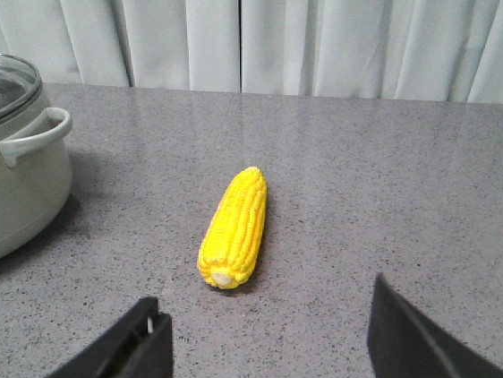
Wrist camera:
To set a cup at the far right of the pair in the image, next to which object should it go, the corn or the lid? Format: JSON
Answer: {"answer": "the corn"}
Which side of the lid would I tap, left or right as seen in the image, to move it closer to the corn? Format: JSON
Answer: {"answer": "left"}
